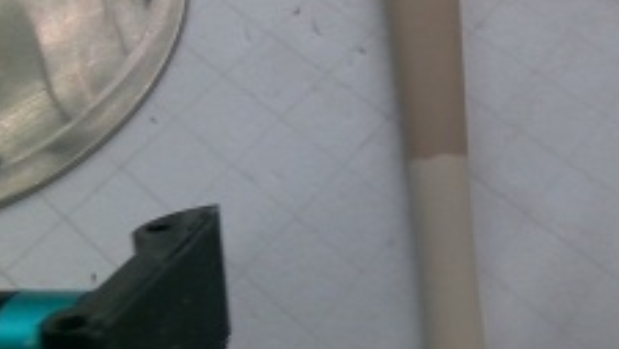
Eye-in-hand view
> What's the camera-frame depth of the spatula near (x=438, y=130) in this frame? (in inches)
6.2 in.
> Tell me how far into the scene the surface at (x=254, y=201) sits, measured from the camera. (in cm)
Around 16.1 cm.
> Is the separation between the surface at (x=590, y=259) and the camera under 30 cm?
yes
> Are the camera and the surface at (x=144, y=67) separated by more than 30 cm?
no
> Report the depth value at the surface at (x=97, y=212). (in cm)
The surface at (x=97, y=212) sits about 16.6 cm away.
